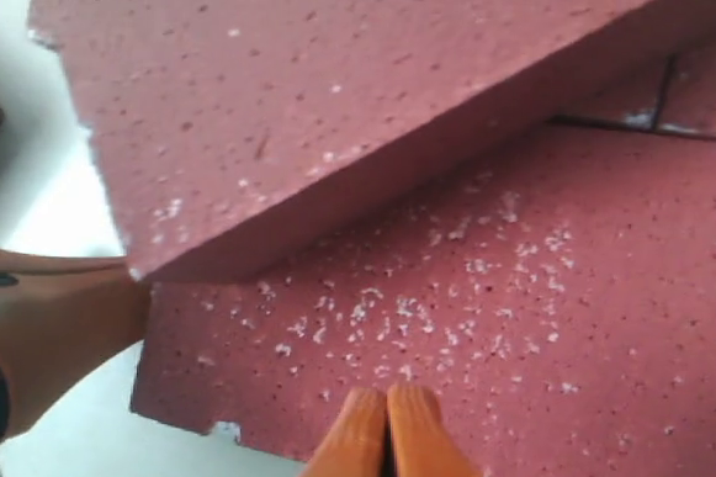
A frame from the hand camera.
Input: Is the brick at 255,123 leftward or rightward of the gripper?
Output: left
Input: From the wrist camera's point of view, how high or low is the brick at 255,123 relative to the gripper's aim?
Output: 53 millimetres up
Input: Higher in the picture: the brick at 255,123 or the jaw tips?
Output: the brick at 255,123
